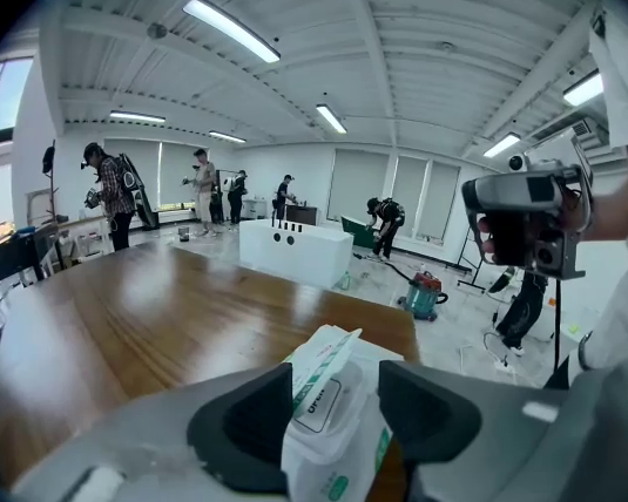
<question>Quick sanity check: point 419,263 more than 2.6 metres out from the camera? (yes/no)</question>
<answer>yes</answer>
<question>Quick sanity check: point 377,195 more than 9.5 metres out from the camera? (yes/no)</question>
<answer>no</answer>
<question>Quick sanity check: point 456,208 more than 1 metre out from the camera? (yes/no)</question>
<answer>yes</answer>
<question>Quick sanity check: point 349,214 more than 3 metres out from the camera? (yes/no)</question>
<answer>yes</answer>
